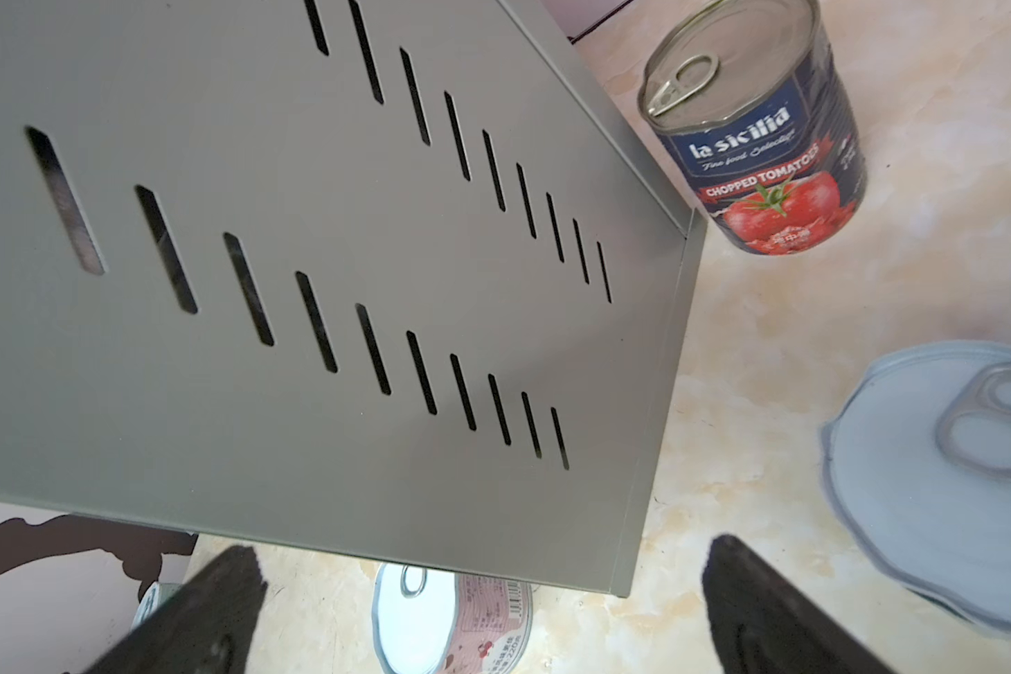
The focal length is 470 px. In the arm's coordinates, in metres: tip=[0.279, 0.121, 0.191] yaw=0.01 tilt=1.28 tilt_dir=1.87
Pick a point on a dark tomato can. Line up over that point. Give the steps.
Dark tomato can: pixel (741, 98)
Spot straight below the gripper: (770, 636)
Gap right in the image: about 0.085 m, after correcting for the viewing angle (in raw pixels, the point is left of the landing spot)
Gap up in the image: about 0.154 m
Image right, in the arm's axes = (cos(yaw), sin(yaw)) = (cos(0.01), sin(0.01)) = (1.000, 0.010)
Image up, in the arm's axes = (-sin(yaw), cos(yaw)) = (-0.010, 1.000)
Move = gap right * image right + gap up * image up = 0.085 * (1.000, 0.010) + 0.154 * (-0.010, 1.000) = (0.083, 0.155) m
New position = tip + move = (0.279, 0.121) + (0.083, 0.155) = (0.362, 0.276) m
Length of the move = sqrt(0.083^2 + 0.155^2) = 0.176 m
Lined up already (within 0.02 m)? 0.176 >= 0.02, so no
